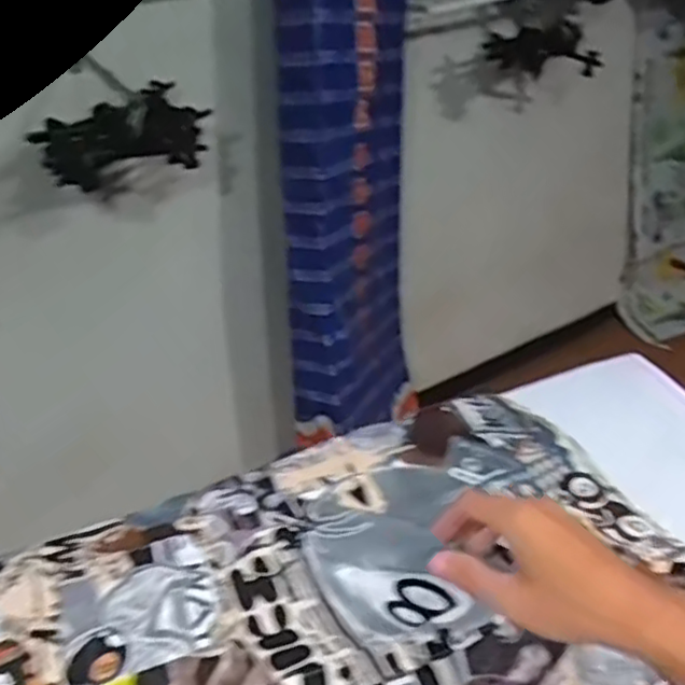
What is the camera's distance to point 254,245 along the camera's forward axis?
172.3 centimetres

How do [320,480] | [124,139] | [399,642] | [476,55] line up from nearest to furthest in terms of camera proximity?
[399,642]
[320,480]
[124,139]
[476,55]

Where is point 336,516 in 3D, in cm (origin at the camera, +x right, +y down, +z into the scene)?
(-0.5, 15.0, 61.8)

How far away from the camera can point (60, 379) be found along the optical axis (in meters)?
1.597

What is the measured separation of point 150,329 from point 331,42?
742mm

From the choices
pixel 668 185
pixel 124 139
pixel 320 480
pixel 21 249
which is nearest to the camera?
pixel 320 480

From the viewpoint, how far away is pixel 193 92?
1.561 meters

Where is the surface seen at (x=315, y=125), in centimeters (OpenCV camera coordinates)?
(-5.6, -44.2, 146.1)

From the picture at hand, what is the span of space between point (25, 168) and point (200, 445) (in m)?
0.731

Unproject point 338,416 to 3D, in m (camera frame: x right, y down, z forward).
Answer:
(-0.009, 0.169, 1.644)

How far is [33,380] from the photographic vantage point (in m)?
1.571

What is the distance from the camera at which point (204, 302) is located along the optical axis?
5.587 ft

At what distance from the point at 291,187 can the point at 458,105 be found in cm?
71.1

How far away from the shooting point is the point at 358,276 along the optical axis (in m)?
1.677

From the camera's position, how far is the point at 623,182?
220.5 centimetres

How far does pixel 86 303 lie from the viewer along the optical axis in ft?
5.191

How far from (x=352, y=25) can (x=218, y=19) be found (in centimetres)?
29.0

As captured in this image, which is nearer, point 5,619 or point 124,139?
point 5,619

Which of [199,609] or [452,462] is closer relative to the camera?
[199,609]

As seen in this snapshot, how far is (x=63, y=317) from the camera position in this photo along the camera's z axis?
1568mm

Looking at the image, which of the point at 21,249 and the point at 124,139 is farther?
the point at 21,249

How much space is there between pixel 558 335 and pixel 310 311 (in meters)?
1.184

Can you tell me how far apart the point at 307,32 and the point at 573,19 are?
758 mm
